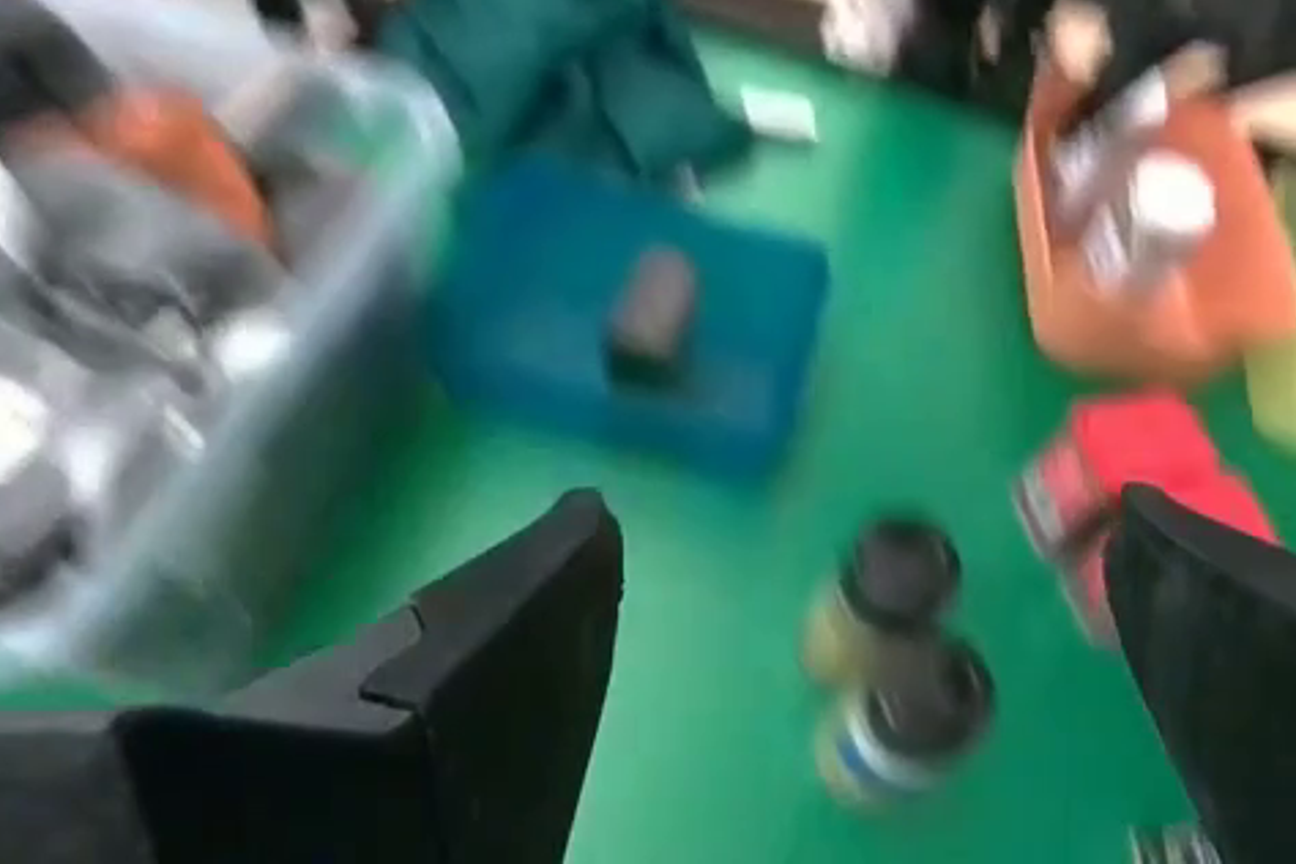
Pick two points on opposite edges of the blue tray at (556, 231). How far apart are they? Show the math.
Actual span ≈ 13.5 cm
Opposite edges: (593, 439), (659, 194)
Apparent span = sqrt((659 - 593)^2 + (439 - 194)^2) = 254 px
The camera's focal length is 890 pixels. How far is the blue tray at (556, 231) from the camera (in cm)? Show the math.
Distance = focal length * actual span / apparent span = 890 * 13.5 / 254 = 47.3 cm
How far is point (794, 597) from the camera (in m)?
0.433
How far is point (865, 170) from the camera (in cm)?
61.8
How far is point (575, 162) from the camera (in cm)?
54.9
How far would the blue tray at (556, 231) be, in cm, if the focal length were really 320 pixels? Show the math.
Distance = focal length * actual span / apparent span = 320 * 13.5 / 254 = 17.0 cm
